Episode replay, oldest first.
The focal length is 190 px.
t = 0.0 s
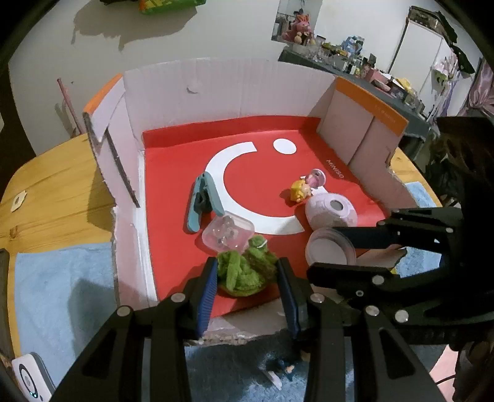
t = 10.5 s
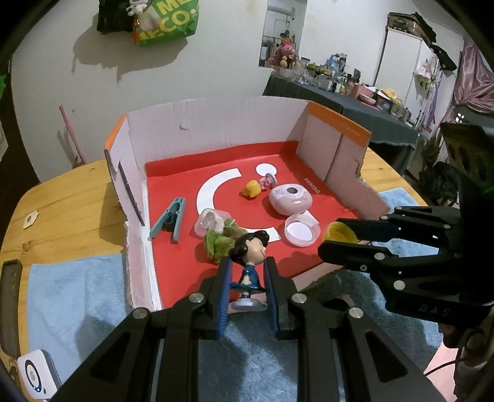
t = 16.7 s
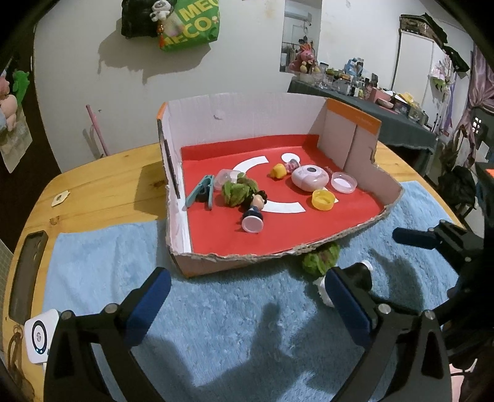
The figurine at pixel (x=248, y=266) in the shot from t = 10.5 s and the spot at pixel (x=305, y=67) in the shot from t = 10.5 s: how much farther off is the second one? Depth difference is 92.2 centimeters.
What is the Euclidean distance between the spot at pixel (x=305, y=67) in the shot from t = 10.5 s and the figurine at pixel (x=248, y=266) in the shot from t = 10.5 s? My estimate is 150.9 centimeters.
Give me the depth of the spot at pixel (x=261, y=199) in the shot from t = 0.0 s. 18.8 centimeters or so.
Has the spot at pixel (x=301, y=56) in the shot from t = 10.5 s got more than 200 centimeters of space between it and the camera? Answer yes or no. No
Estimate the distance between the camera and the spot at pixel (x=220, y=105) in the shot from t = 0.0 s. About 20.3 centimeters.
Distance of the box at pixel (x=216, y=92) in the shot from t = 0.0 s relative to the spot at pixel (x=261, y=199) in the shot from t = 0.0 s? ~13.9 centimeters
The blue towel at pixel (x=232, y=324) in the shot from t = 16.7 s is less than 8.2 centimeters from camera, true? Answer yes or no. No
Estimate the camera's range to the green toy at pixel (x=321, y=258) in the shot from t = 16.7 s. It's 15.1 centimeters away.
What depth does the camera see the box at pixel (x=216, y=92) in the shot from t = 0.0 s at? About 18.9 centimeters.
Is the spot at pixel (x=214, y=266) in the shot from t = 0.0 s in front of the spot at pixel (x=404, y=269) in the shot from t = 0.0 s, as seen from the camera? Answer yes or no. Yes
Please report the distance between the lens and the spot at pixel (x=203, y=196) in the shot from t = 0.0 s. 16.2 centimeters or so.
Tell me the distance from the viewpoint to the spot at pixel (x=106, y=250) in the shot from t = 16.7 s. It's about 17.6 centimeters away.
